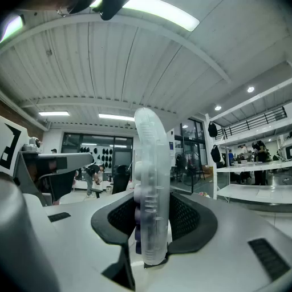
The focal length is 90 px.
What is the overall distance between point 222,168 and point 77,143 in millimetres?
5143

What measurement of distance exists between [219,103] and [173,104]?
4784mm

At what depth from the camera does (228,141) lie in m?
0.900

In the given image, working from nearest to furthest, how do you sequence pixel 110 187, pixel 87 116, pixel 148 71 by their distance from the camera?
pixel 148 71 → pixel 87 116 → pixel 110 187

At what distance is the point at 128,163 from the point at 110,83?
332.6 centimetres

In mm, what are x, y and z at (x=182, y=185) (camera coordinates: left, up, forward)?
(-1395, -1562, 3011)

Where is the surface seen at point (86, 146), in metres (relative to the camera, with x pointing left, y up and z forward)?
(2.825, -0.005, 3.725)

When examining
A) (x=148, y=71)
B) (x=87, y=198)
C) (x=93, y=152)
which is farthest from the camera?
(x=93, y=152)

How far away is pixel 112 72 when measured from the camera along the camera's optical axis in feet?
4.543

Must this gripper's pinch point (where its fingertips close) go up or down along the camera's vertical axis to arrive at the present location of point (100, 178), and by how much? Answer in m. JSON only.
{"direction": "down", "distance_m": 1.216}

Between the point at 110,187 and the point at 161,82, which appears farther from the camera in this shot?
the point at 110,187

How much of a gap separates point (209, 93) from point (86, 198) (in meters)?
4.686

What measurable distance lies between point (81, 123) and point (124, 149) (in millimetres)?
2300

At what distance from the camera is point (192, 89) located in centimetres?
169.8

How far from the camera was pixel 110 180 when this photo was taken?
3697 millimetres

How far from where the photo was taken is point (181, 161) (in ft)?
14.348

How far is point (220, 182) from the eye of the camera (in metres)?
2.562

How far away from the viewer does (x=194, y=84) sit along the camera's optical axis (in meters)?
1.562

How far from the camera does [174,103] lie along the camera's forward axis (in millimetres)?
2305

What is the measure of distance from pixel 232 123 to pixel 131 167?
3.987m

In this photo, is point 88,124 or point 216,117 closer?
point 216,117

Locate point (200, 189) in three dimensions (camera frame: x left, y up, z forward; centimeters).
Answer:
(-169.2, -138.4, 225.9)

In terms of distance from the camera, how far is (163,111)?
2654mm

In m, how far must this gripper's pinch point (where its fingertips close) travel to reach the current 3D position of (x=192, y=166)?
1.894

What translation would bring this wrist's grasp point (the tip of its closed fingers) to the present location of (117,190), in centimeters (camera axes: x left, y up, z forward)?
(47.8, -65.8, 117.0)

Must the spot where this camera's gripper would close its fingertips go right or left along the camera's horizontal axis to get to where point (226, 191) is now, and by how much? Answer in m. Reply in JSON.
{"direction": "right", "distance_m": 1.242}

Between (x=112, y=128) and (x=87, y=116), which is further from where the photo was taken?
(x=112, y=128)
